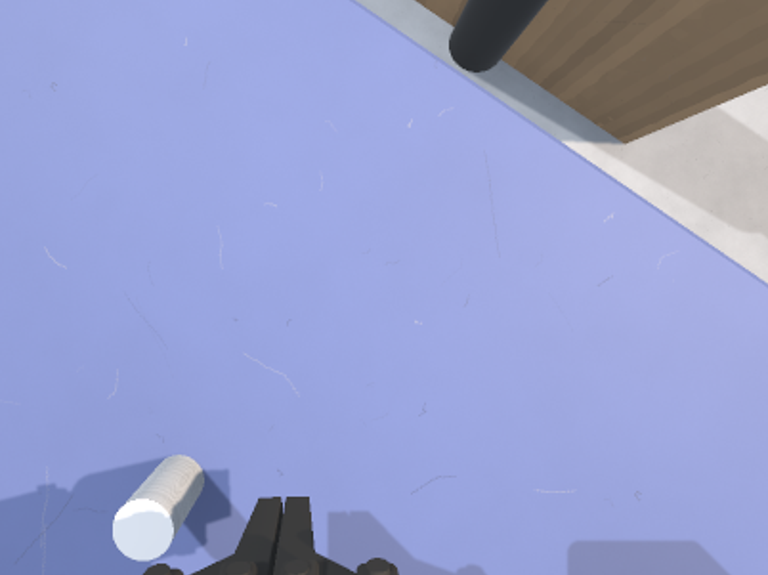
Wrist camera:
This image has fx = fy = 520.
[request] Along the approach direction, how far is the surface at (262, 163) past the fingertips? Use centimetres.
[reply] about 3.6 cm
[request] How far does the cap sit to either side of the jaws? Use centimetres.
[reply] left by 3.3 cm
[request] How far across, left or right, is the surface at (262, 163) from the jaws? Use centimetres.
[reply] left by 1.0 cm
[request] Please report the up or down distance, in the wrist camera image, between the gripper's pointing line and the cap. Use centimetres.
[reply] up by 0.3 cm
